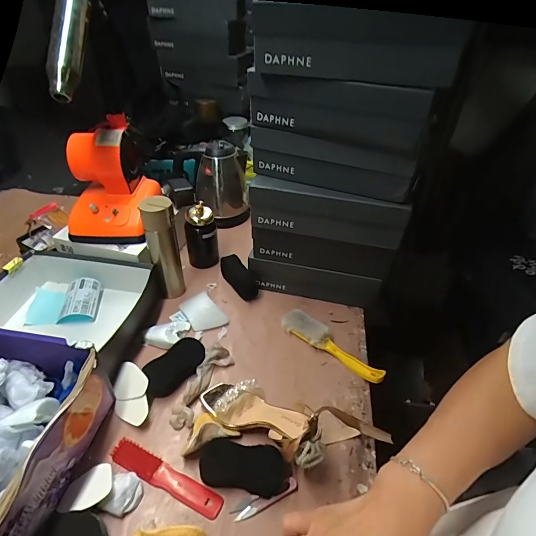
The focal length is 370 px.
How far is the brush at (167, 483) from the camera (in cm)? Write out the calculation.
Edges: (115, 446), (221, 510)
Physical span across the view ≈ 18.9 cm
Span in the image = √((221 − 115)² + (510 − 446)²) = 124 px
Depth = focal length × physical span ÷ span in the image = 370 × 18.9 ÷ 124 = 56.4 cm
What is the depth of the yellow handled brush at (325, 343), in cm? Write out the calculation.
Edges: (284, 315), (384, 377)
Physical span across the view ≈ 24.0 cm
Span in the image = √((384 − 284)² + (377 − 315)²) = 118 px
Depth = focal length × physical span ÷ span in the image = 370 × 24.0 ÷ 118 = 75.3 cm
